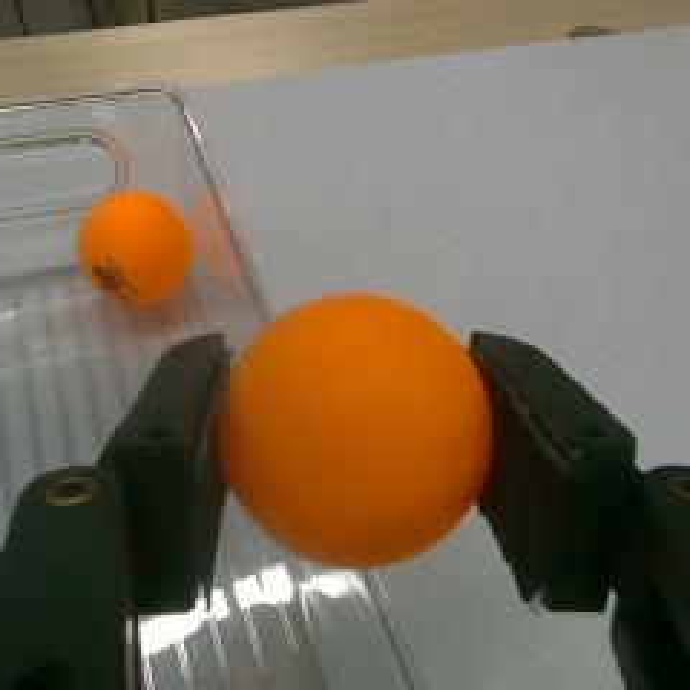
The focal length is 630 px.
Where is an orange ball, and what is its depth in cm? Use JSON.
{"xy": [133, 237], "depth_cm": 21.2}
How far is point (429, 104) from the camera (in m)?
0.335
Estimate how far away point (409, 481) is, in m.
0.071
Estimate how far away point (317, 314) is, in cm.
7.9
